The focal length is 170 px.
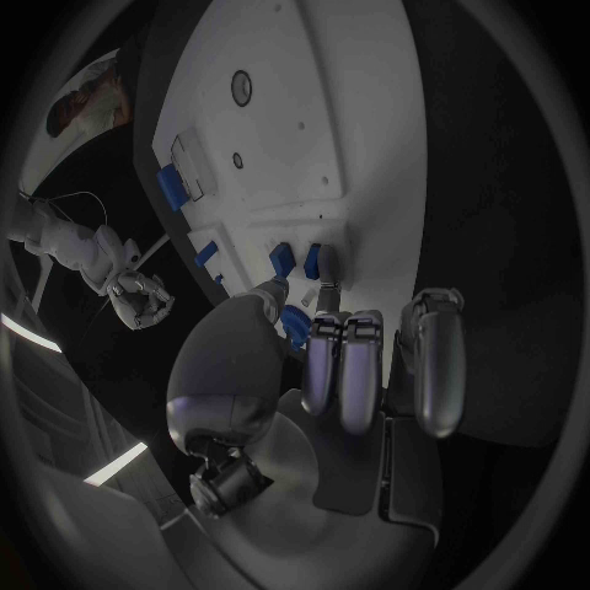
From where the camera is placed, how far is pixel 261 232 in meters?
0.161

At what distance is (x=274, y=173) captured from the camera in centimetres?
11.0

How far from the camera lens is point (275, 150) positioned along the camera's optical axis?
0.318ft

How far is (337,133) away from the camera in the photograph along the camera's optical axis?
7.6cm

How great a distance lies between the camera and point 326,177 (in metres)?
0.093

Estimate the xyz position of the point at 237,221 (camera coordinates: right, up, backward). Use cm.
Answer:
(-7.4, 7.3, -18.9)

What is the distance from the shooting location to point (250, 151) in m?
0.108

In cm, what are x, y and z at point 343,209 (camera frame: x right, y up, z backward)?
(3.2, 4.8, -10.7)

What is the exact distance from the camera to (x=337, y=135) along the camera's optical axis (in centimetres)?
7.6

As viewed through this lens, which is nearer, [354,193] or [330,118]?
[330,118]

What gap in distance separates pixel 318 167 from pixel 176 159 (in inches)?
7.62

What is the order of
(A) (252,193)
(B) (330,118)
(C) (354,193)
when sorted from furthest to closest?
1. (A) (252,193)
2. (C) (354,193)
3. (B) (330,118)

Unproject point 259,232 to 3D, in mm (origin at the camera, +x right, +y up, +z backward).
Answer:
(-39, 51, -162)

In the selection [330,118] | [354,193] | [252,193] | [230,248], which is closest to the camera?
[330,118]

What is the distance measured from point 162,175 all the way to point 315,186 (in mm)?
246

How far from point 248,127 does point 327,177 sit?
6.8cm

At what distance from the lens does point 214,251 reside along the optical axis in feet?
0.764

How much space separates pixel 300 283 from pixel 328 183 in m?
0.104

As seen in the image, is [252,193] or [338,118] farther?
[252,193]

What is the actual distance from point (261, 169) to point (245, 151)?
19mm

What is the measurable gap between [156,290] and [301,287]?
0.372m

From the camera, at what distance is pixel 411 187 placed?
7.2 cm

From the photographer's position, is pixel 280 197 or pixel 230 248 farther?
pixel 230 248
